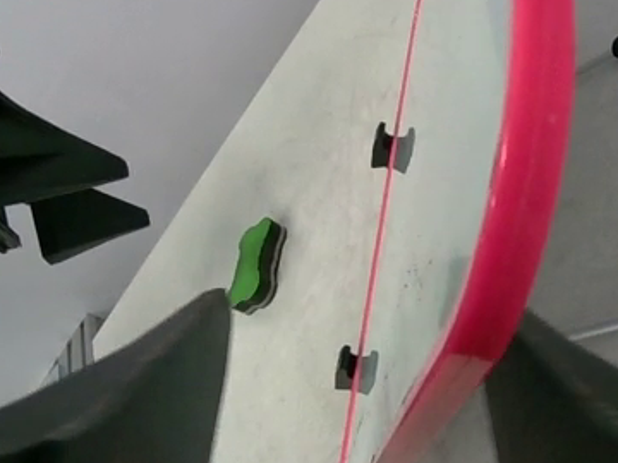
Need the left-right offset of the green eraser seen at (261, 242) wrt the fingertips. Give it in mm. 71 mm left.
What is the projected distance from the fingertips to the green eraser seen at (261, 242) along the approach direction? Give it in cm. Still 23.2 cm.
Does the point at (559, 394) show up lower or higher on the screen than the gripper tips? The point at (559, 394) is lower in the camera image.
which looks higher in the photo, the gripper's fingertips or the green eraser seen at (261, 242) In the photo, the green eraser seen at (261, 242) appears higher than the gripper's fingertips.
